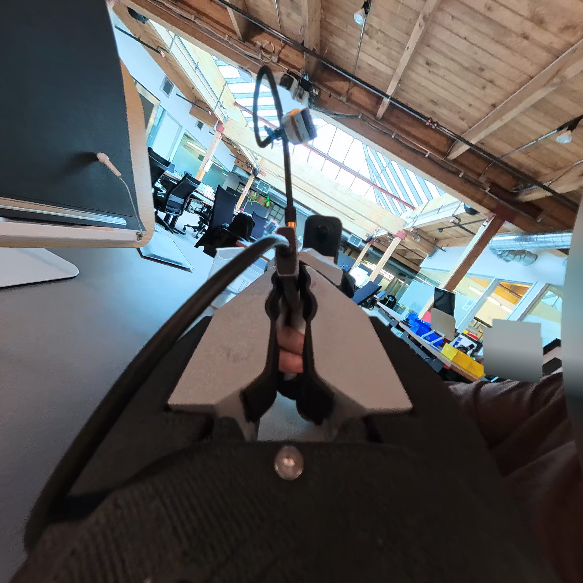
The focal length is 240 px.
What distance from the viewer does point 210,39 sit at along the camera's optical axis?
12.941 feet

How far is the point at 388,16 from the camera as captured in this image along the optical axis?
2.626 metres

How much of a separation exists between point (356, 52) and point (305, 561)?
460.6 cm

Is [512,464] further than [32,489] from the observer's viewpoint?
Yes

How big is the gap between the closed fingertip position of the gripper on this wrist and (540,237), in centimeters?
484.3

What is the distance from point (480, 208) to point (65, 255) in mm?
5088

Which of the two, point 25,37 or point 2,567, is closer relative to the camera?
point 2,567

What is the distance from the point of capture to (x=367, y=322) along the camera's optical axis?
0.091m

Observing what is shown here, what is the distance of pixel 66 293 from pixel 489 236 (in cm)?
511.0

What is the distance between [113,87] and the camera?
29.6cm

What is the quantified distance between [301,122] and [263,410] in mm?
115

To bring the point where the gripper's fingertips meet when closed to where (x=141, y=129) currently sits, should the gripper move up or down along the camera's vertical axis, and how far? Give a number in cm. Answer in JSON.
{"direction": "up", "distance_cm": 21.7}

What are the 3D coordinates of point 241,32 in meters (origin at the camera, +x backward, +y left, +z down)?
(-3.704, 0.761, -3.924)

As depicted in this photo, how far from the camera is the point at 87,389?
197 mm

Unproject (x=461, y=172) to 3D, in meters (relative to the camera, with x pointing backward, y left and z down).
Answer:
(-3.811, -2.647, -1.857)

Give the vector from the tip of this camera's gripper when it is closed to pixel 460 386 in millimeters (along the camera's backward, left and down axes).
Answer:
(-267, -290, 177)

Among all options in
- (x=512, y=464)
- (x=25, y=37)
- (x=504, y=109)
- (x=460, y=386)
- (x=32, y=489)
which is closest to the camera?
(x=32, y=489)

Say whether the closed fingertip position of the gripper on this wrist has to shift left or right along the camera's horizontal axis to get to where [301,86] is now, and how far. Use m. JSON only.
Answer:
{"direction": "right", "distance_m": 0.136}

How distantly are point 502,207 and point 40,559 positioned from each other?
528.9 centimetres

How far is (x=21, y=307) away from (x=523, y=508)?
1.813 ft

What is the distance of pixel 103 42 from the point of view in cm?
28.4

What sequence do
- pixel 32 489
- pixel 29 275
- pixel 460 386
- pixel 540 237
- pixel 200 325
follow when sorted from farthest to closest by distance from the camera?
pixel 540 237 > pixel 460 386 > pixel 29 275 > pixel 32 489 > pixel 200 325

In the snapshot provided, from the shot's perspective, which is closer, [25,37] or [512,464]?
[25,37]

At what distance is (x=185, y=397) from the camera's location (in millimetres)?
66

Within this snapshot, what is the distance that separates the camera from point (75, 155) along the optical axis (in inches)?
9.52

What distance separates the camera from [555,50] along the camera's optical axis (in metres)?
2.138

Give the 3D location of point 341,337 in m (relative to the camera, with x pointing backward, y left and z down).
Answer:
(-0.085, -0.017, 0.016)
